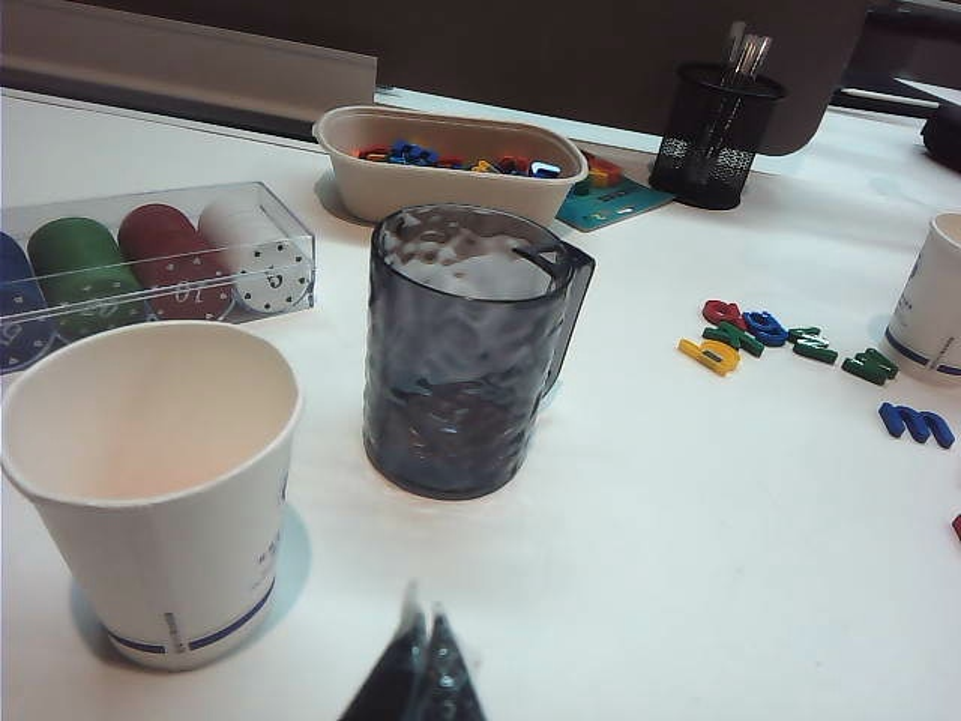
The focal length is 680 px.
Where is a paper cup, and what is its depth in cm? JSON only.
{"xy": [167, 543], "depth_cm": 16.4}
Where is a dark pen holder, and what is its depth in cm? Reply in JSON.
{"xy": [719, 134], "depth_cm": 56.3}
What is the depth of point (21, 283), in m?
0.28
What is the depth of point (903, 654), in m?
0.25
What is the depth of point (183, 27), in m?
0.61
